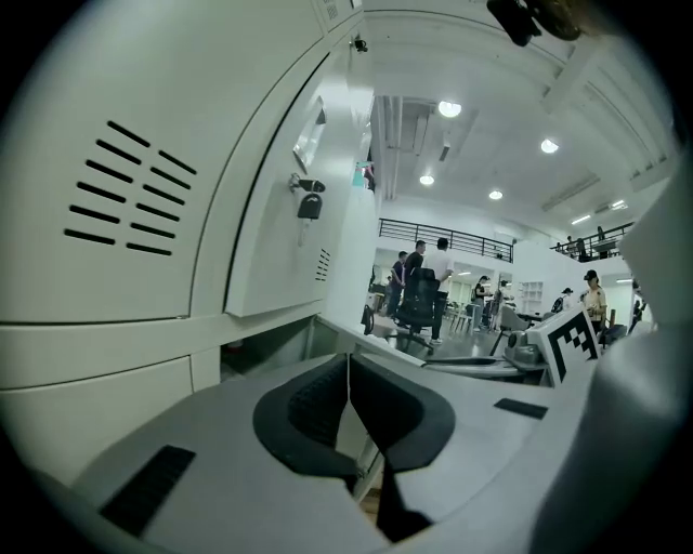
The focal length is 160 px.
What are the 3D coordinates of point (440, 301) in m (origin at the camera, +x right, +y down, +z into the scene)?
(1.386, 0.390, 2.217)

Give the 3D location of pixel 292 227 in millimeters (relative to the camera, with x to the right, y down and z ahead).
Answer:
(-64, -57, 186)

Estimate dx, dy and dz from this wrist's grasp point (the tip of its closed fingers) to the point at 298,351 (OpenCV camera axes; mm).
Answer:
(-138, 152, 298)

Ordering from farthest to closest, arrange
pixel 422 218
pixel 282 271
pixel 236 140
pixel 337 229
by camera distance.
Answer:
pixel 422 218, pixel 337 229, pixel 282 271, pixel 236 140

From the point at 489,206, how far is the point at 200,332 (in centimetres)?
751.5

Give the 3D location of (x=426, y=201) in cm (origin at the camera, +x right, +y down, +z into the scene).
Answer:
(298.7, -276.7, 550.0)

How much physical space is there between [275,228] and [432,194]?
6.821 meters

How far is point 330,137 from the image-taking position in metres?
0.232

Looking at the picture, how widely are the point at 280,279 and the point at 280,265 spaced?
1.7cm

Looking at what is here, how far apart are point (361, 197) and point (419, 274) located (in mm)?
2142

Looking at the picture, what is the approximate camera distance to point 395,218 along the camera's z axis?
5.900 meters

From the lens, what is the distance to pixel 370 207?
19.06 inches

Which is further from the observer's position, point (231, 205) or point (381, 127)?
point (381, 127)

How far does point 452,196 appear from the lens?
5083 millimetres

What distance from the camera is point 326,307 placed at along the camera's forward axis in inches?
16.47

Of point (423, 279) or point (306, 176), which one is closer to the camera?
point (306, 176)

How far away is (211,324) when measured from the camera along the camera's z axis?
11.3cm

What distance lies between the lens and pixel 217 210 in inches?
4.02

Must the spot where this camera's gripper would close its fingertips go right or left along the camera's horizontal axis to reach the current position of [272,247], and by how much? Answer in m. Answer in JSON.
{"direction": "left", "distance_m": 0.083}

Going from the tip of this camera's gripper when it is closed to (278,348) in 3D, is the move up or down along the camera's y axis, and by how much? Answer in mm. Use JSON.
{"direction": "down", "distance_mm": 157}

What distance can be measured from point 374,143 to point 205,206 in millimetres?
5258

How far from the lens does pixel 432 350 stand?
205.2 centimetres

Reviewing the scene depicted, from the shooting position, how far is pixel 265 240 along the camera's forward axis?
0.470 feet

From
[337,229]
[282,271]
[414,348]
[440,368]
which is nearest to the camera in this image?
[440,368]

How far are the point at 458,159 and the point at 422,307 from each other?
15.662ft

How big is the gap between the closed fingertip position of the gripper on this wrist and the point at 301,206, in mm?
137

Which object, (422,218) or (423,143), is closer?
(423,143)
